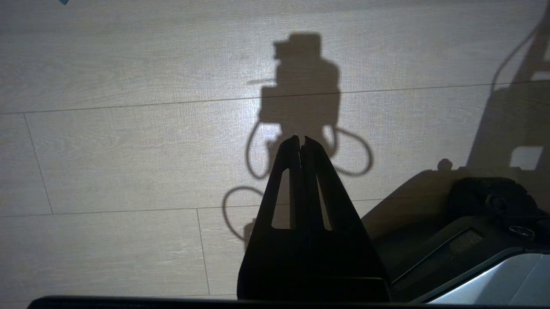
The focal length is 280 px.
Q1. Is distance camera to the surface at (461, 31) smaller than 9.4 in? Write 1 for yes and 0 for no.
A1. 0

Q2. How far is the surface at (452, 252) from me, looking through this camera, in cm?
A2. Estimated at 31.4 cm.

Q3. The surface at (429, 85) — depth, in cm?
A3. Depth: 46.6 cm.

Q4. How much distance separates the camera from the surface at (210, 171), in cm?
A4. It's about 51.1 cm away.

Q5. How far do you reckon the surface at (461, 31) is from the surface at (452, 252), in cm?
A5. Approximately 34.8 cm.

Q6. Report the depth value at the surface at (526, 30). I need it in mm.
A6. About 442 mm from the camera.

